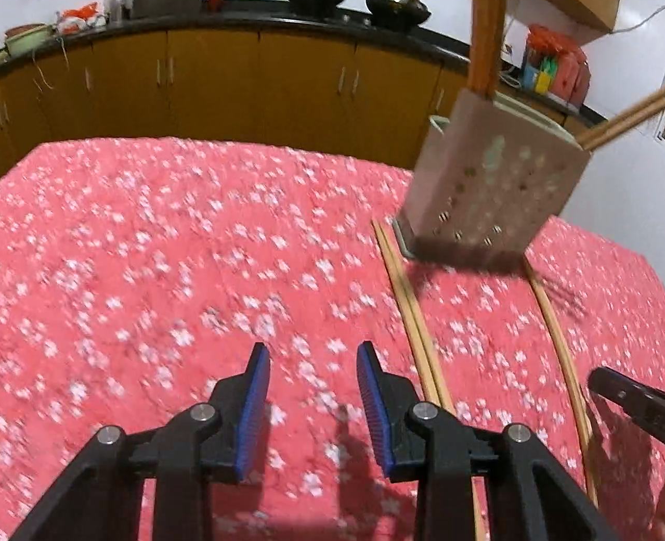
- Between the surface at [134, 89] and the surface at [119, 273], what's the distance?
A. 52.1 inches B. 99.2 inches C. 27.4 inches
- A.
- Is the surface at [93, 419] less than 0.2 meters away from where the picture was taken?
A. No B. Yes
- B.
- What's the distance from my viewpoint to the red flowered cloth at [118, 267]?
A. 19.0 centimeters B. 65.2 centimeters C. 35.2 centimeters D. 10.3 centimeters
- A.
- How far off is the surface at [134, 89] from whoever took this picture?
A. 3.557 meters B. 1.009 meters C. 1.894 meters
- B.
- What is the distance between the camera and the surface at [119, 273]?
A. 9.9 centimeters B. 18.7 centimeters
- B.
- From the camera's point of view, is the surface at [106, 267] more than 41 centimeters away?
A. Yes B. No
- B.
